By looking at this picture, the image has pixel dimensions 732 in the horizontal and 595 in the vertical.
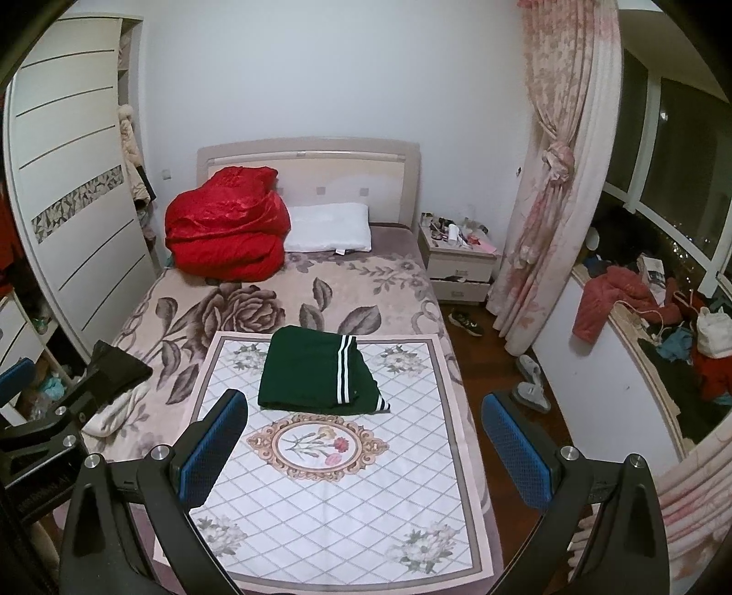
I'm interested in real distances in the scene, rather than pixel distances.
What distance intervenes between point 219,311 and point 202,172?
109.5 centimetres

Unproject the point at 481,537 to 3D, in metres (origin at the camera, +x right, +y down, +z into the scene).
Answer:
(0.343, 0.656, 0.572)

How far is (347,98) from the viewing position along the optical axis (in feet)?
4.475

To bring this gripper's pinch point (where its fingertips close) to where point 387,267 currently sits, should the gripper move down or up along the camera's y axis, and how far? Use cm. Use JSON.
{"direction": "up", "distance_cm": 27.7}

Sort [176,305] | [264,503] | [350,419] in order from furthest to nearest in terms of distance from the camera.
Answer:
1. [176,305]
2. [350,419]
3. [264,503]

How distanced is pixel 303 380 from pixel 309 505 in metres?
0.433

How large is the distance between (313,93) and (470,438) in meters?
1.931

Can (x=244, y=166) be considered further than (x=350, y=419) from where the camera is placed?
Yes

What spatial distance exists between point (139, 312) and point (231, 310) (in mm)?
564

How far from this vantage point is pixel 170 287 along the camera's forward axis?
4.249ft

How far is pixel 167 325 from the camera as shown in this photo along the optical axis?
109.9 centimetres

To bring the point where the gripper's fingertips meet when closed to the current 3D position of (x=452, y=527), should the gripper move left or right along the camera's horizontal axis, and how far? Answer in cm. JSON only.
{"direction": "right", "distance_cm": 25.3}

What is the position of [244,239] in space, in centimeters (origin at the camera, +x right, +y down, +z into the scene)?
(-59.7, -36.3, 131.0)

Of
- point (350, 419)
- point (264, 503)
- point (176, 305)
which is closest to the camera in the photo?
point (264, 503)

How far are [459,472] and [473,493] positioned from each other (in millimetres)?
87

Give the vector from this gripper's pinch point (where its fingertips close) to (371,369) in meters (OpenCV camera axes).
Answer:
(0.029, 0.174, 0.896)

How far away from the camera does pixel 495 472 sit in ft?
3.589

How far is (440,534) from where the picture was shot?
0.592 meters

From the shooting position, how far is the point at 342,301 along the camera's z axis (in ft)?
4.229

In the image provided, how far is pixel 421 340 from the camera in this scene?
114.4 centimetres

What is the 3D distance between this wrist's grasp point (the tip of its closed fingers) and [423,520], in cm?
76.6

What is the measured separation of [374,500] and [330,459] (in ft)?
0.593

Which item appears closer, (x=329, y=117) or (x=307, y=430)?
(x=307, y=430)

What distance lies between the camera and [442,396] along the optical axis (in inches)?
37.56

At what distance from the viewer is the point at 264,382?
932mm

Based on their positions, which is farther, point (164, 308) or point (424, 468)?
point (164, 308)

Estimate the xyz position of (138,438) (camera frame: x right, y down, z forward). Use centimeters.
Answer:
(-80.6, 45.3, 69.6)
